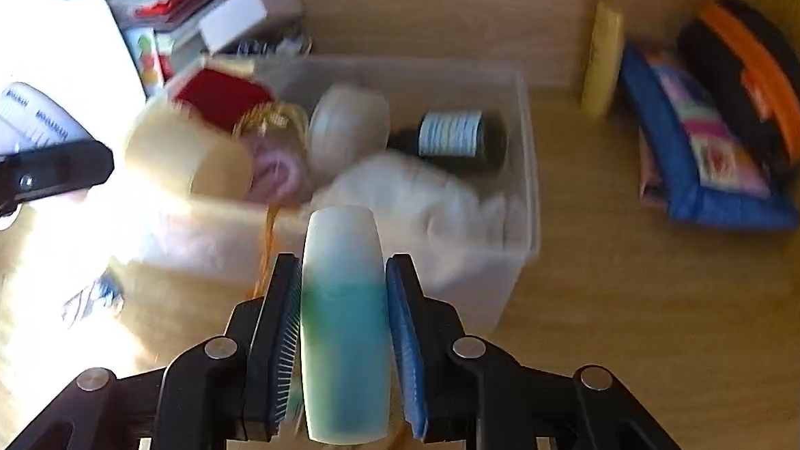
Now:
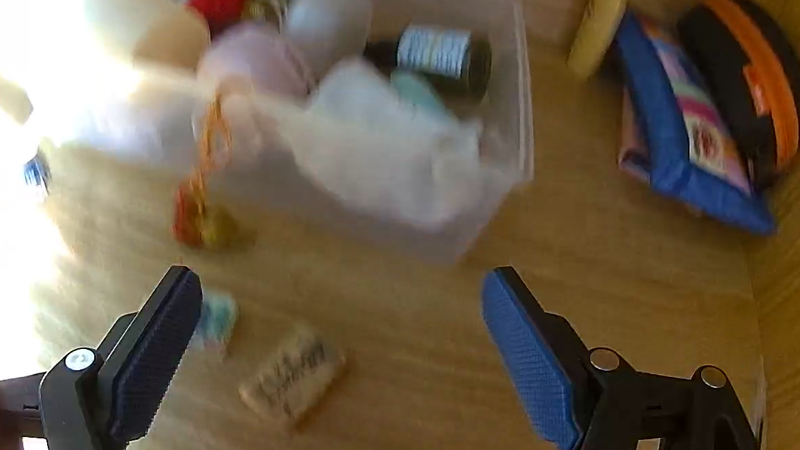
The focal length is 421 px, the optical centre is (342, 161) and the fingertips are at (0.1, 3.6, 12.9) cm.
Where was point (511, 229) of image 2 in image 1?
[541, 285]
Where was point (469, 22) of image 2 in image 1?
[480, 101]
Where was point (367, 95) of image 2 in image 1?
[394, 183]
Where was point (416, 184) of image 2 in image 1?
[448, 262]
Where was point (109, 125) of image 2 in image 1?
[172, 245]
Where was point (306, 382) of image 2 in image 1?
[369, 448]
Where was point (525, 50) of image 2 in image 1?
[528, 120]
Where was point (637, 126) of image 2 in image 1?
[651, 158]
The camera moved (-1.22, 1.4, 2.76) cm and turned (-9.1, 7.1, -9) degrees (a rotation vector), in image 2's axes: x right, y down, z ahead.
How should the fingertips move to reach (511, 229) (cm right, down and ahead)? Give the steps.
In image 1: (541, 285)
Lens distortion: too large to triangulate
Estimated depth ~ 21.0 cm
Right of the camera ~ 9.1 cm
Down from the camera ~ 3.6 cm
From the fingertips = (right, down, depth) - fingertips = (9.1, 3.6, 21.0) - (0.1, 3.6, 12.9) = (9.0, 0.0, 8.1) cm
Between the fingers? no
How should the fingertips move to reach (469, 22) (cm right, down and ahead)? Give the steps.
In image 1: (480, 101)
Lens distortion: too large to triangulate
Estimated depth ~ 25.9 cm
Right of the camera ~ 8.5 cm
Down from the camera ~ -9.2 cm
From the fingertips = (right, down, depth) - fingertips = (8.5, -9.2, 25.9) - (0.1, 3.6, 12.9) = (8.4, -12.8, 13.0) cm
Between the fingers? no
